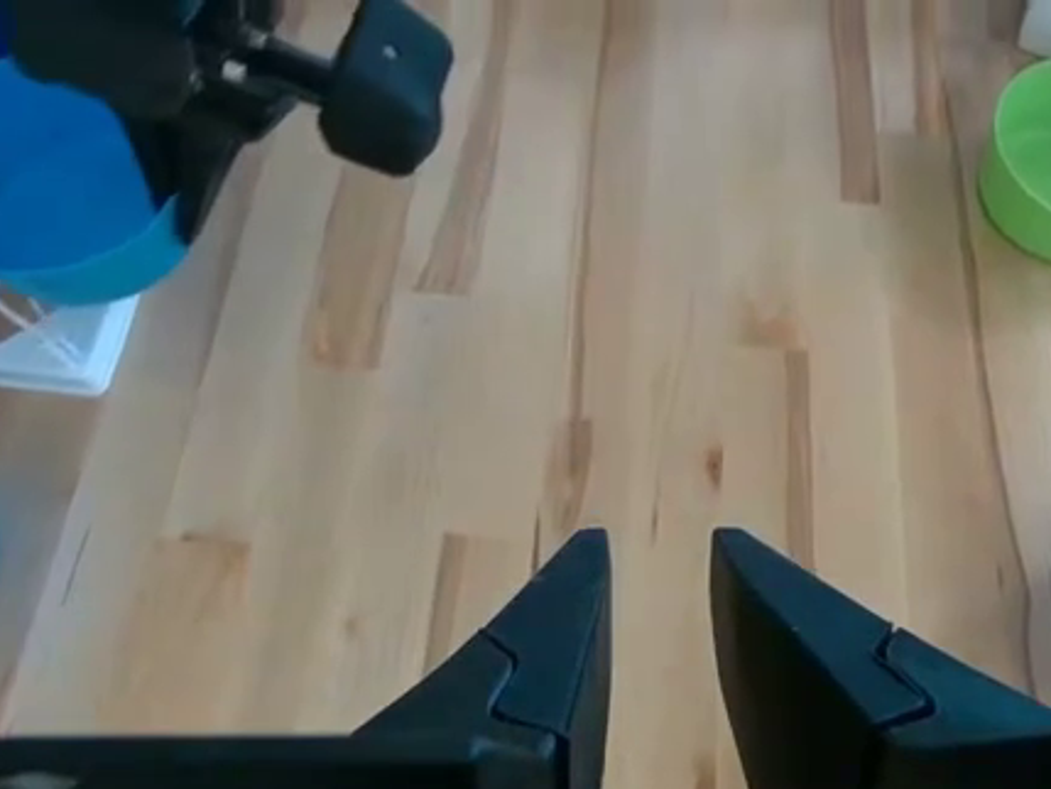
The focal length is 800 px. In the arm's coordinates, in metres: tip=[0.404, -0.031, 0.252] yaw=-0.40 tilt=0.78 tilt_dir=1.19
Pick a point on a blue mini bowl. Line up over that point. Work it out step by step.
Blue mini bowl: pixel (20, 192)
Going straight down, the gripper lands at: (633, 721)
Offset right in the image ≈ -0.280 m
Offset up in the image ≈ 0.219 m
Image right, in the arm's axes = (cos(yaw), sin(yaw)) = (cos(-0.40), sin(-0.40)) = (0.921, -0.389)
Image up, in the arm's axes = (-sin(yaw), cos(yaw)) = (0.389, 0.921)
Move = offset right × image right + offset up × image up = -0.280 × (0.921, -0.389) + 0.219 × (0.389, 0.921) = (-0.173, 0.311) m
New position = tip + move = (0.404, -0.031) + (-0.173, 0.311) = (0.231, 0.280) m
Length of the move = √((-0.173)² + 0.311²) = 0.356 m
Lined up before the move (within 0.02 m)? 0.356 ≥ 0.02, so no
